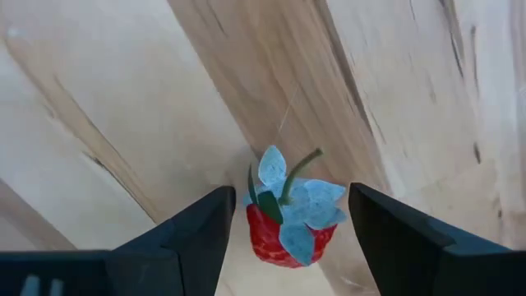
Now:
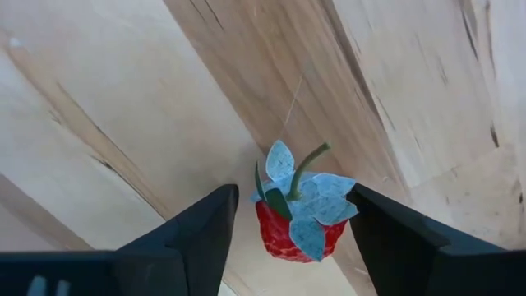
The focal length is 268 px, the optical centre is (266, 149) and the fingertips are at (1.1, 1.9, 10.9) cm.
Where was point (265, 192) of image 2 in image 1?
[257, 196]
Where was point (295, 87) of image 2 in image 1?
[291, 95]
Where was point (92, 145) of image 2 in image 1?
[85, 142]
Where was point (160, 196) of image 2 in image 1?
[151, 197]
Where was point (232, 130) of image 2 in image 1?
[227, 133]
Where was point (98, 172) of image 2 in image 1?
[90, 170]
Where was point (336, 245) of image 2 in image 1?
[324, 250]
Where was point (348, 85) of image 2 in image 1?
[342, 97]
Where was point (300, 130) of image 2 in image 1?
[293, 135]
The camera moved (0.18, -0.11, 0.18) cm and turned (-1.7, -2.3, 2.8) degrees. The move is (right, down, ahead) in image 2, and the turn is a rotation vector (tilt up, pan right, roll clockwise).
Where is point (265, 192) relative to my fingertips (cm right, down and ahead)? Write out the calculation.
Match in image 1: (257, 196)
Lens distortion: small
With the camera's turn undone = (257, 196) rotated by (1.7, 2.3, -2.8) degrees = (270, 188)
Shift in x = 270 - 265 = 5 px, too small to triangulate
Depth ≈ 9.4 cm
Right of the camera = (x - centre x) · depth / focal length = (265 - 266) · 9.4 / 268 = 0.0 cm
Down from the camera = (y - centre y) · depth / focal length = (192 - 149) · 9.4 / 268 = 1.5 cm
From the fingertips = (right, down, depth) - fingertips = (0.0, 1.5, 9.4) - (1.1, 1.9, 10.9) = (-1.1, -0.4, -1.5) cm
Would the fingertips close on that exact spot? yes
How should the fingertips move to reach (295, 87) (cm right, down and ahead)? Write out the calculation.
Match in image 1: (291, 95)
Lens distortion: small
With the camera's turn undone = (291, 95) rotated by (1.7, 2.3, -2.8) degrees = (299, 85)
Shift in x = 299 - 295 = 4 px, too small to triangulate
Depth ≈ 9.0 cm
Right of the camera = (x - centre x) · depth / focal length = (295 - 266) · 9.0 / 268 = 1.0 cm
Down from the camera = (y - centre y) · depth / focal length = (87 - 149) · 9.0 / 268 = -2.1 cm
From the fingertips = (right, down, depth) - fingertips = (1.0, -2.1, 9.0) - (1.1, 1.9, 10.9) = (-0.1, -4.0, -1.9) cm
Would the fingertips close on that exact spot? no
